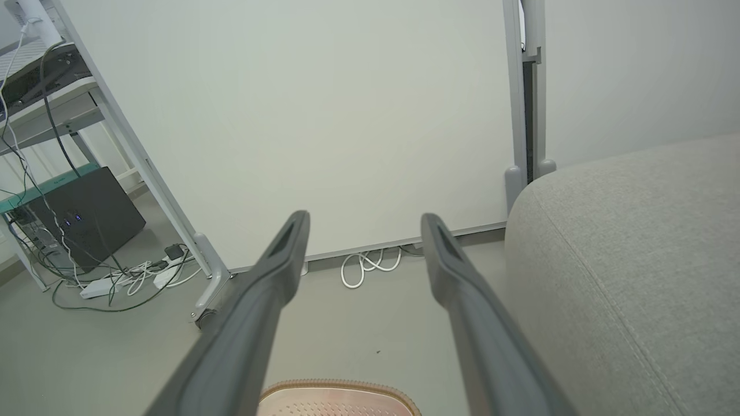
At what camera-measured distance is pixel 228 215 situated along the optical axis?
0.871 meters

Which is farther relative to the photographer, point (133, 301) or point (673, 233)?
point (133, 301)

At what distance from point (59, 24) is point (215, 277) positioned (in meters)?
0.848

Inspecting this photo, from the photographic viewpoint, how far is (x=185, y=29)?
0.624 m

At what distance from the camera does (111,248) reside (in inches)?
65.38

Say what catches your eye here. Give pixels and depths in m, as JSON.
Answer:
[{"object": "seat", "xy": [635, 260], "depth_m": 0.253}]

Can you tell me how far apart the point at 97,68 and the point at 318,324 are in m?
0.871

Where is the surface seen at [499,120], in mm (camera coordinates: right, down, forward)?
(309, -203, 657)

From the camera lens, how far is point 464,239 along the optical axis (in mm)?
899

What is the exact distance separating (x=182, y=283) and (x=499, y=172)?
124.0cm

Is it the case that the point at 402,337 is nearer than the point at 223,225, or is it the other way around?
the point at 402,337

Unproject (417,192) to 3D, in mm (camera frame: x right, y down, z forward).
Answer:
(135, -40, 769)

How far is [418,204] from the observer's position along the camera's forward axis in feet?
2.581

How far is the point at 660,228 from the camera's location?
0.265m

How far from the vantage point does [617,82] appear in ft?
1.923

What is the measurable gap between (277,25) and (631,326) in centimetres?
74.6

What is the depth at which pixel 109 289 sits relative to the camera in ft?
4.066

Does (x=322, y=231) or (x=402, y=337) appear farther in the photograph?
(x=322, y=231)
